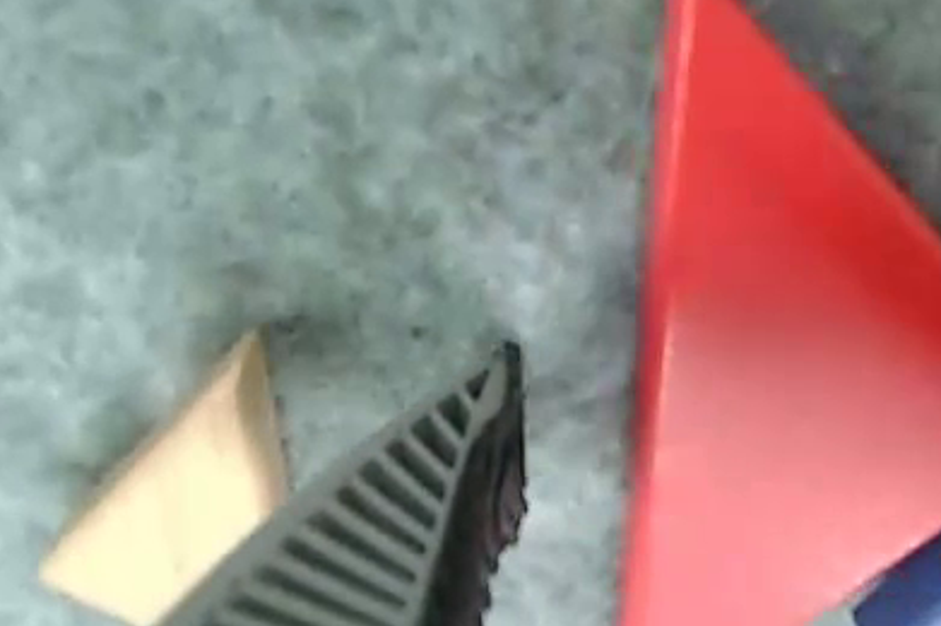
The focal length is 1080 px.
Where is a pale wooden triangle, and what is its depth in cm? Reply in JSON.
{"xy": [174, 494], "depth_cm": 11.0}
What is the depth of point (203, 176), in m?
0.105
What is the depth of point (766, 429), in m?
0.113
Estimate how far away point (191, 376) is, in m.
0.115
